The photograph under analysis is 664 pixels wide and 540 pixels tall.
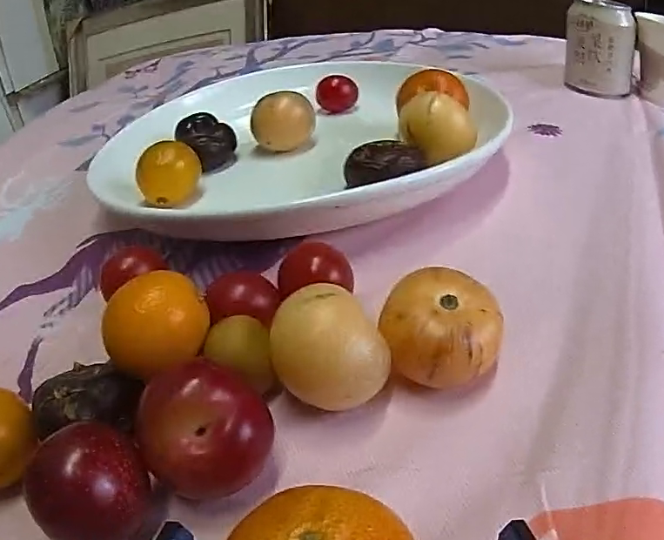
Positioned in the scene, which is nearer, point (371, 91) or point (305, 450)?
point (305, 450)

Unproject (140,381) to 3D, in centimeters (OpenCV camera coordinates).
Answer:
(-6.5, 3.6, 17.0)

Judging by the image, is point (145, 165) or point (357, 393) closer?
point (357, 393)

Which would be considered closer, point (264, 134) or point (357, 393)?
point (357, 393)

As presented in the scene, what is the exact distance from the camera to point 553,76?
0.481m

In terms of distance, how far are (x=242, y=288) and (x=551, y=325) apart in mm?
118

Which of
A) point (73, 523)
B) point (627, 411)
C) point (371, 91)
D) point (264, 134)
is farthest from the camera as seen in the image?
point (371, 91)

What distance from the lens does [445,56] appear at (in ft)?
1.751

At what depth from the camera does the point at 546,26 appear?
1057 millimetres

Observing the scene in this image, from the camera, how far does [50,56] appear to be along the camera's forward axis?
1.401 meters

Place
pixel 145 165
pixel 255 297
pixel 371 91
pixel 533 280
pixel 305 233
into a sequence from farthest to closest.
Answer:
pixel 371 91 → pixel 145 165 → pixel 305 233 → pixel 533 280 → pixel 255 297

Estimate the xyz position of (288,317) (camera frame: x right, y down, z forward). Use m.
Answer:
(-0.013, 0.014, 0.164)

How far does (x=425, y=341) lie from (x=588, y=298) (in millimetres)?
87

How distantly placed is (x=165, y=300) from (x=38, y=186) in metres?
0.311

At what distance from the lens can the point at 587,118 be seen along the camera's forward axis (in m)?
0.383

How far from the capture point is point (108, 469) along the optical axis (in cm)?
12.6

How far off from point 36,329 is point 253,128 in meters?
0.175

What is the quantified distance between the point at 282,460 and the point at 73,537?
0.227 ft

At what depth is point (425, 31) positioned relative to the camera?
0.638 meters

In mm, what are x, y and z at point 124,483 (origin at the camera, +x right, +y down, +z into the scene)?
(-56, 54, 127)

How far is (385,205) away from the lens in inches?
9.10

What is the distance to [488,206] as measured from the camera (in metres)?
0.272
